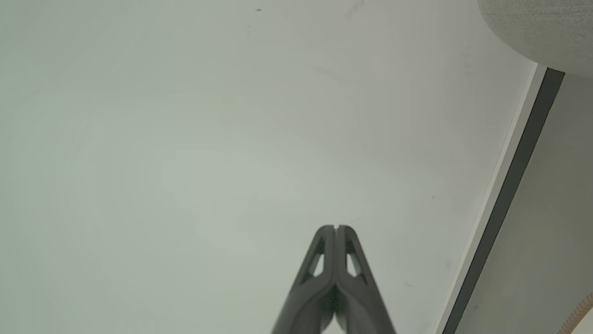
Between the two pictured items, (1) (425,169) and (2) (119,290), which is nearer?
(1) (425,169)

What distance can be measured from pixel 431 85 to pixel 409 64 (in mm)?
60

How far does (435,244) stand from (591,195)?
346mm

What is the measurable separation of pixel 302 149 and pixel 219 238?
30.0 centimetres

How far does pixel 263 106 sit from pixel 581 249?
25.36 inches

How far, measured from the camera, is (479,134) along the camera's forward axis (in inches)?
24.88

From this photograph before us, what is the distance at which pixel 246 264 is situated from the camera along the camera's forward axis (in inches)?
31.39

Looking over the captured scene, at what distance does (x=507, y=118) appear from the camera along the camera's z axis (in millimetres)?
616

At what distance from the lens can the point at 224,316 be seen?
0.874 m

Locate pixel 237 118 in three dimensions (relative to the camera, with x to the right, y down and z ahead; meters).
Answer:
(-0.112, -0.091, 0.656)

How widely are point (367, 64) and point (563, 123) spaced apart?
40.3cm

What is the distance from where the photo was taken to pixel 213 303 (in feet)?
2.802

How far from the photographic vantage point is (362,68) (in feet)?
1.977

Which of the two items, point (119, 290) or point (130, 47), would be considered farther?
point (119, 290)

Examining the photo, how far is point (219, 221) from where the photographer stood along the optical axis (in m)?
0.751

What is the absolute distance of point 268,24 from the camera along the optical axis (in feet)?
1.932

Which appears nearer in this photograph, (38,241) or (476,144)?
(476,144)

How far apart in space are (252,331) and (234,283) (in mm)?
194

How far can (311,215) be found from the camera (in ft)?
2.404

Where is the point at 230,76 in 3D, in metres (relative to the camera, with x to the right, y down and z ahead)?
(-0.118, -0.163, 0.626)

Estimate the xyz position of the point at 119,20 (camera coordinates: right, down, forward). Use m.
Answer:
(-0.293, -0.242, 0.599)
